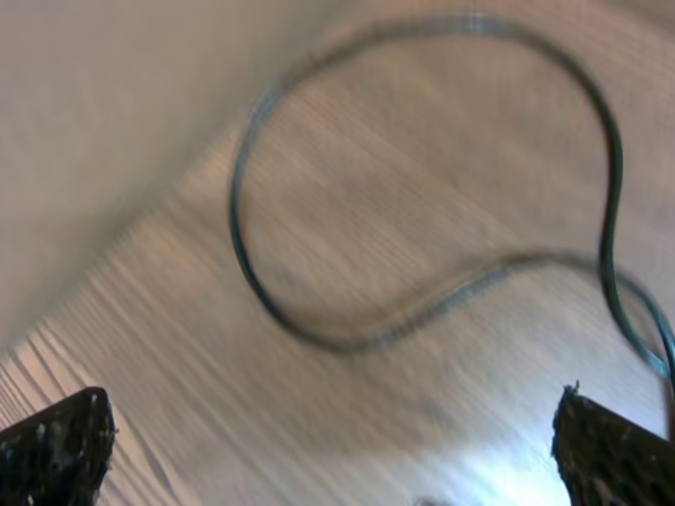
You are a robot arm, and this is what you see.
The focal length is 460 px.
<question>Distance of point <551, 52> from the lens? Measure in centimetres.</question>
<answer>Roughly 27.9 centimetres</answer>
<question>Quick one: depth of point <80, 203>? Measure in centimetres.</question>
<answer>Roughly 26.5 centimetres</answer>
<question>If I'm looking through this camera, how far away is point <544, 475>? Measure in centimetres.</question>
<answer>Roughly 21.9 centimetres</answer>
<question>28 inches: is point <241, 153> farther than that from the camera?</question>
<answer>No</answer>
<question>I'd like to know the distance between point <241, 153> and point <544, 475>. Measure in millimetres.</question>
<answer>Roughly 248 millimetres</answer>
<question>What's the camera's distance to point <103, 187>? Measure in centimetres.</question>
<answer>Roughly 27.0 centimetres</answer>
